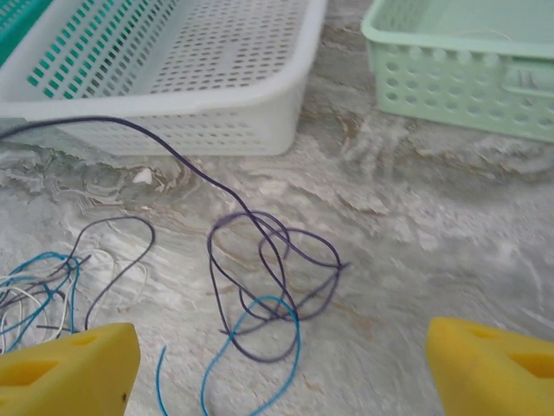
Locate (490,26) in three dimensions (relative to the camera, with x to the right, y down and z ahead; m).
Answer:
(0.193, -0.166, 0.305)

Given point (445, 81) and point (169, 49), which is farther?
point (169, 49)

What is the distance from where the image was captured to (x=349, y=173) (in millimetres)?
270

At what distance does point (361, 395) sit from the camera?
19.4cm

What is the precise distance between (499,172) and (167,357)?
26.8 cm

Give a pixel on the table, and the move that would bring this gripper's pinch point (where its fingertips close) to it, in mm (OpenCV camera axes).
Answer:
[434,224], offset (107, -24, 139)

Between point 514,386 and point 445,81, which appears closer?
point 514,386

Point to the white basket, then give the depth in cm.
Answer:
[216, 130], 25.1 cm

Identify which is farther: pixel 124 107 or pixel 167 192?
pixel 167 192

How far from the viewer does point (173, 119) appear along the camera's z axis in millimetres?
238

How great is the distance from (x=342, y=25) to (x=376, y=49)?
160 millimetres

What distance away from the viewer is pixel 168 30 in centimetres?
42.2

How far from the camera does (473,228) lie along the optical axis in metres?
0.225

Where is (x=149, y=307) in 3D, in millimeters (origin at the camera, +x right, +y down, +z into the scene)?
(-98, 75, 256)

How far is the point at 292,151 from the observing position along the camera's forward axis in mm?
295

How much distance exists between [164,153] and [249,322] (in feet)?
0.580

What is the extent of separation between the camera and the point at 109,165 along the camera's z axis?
345 millimetres

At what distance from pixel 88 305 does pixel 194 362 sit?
10.8 centimetres

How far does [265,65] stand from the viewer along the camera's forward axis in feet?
1.150
